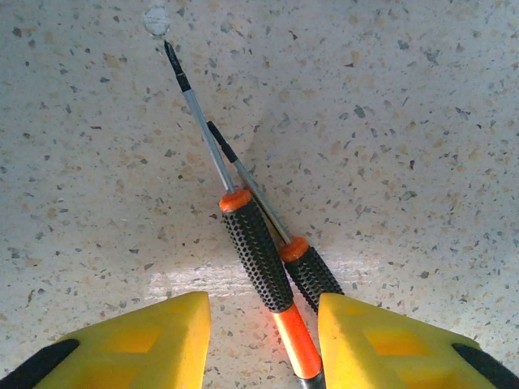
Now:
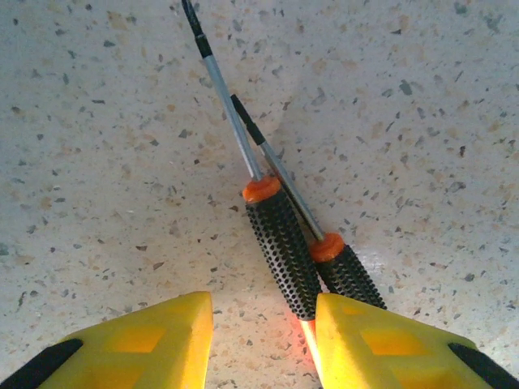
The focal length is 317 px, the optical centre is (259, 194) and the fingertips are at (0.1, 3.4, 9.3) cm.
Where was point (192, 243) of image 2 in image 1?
[178, 246]
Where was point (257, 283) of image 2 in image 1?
[235, 280]
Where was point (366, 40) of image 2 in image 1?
[324, 72]
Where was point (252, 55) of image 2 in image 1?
[226, 87]
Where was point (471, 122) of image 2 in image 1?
[418, 140]
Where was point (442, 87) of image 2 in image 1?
[391, 110]
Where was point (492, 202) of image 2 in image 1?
[441, 208]
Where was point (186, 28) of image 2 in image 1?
[169, 66]
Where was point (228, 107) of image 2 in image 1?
[204, 131]
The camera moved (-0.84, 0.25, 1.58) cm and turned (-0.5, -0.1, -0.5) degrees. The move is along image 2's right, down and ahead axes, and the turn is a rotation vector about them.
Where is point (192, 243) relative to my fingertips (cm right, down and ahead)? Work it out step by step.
In image 1: (178, 246)
Lens distortion: small
Without the rotation = (178, 246) rotated by (0.5, 0.1, 0.5) degrees = (178, 242)
Disparity in x = 178 - 192 = -14 px
Pixels from centre = 178 - 259 = -81 px
Depth = (focal length * move right - pixels from centre * move ahead) / disparity = (317 * (-0.84) - (-81) * 1.58) / (-14) = (-266.28 - (-127.98)) / (-14) = -138.3 / (-14) = 9.9 cm
Right of the camera = (x - centre x) * depth / focal length = (192 - 259) * 9.9 / 317 = -2.1 cm
Down from the camera = (y - centre y) * depth / focal length = (243 - 194) * 9.9 / 317 = 1.5 cm
From the fingertips = (right, down, depth) - fingertips = (-2.1, 1.5, 9.9) - (0.1, 3.4, 9.3) = (-2.2, -1.9, 0.6) cm
Would closing now pinch that exact spot? maybe
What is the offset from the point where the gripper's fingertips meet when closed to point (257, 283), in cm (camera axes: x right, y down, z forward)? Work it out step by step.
In image 1: (235, 280)
Lens distortion: small
Without the rotation = (235, 280) rotated by (0.5, 0.1, 0.5) degrees = (235, 277)
Disparity in x = 235 - 257 = -22 px
Pixels from centre = 235 - 259 = -24 px
Depth = (focal length * move right - pixels from centre * move ahead) / disparity = (317 * (-0.84) - (-24) * 1.58) / (-22) = (-266.28 - (-37.92)) / (-22) = -228.36 / (-22) = 10.4 cm
Right of the camera = (x - centre x) * depth / focal length = (257 - 259) * 10.4 / 317 = -0.1 cm
Down from the camera = (y - centre y) * depth / focal length = (283 - 194) * 10.4 / 317 = 2.9 cm
From the fingertips = (right, down, depth) - fingertips = (-0.1, 2.9, 10.4) - (0.1, 3.4, 9.3) = (-0.2, -0.5, 1.1) cm
Would closing now pinch that exact spot? maybe
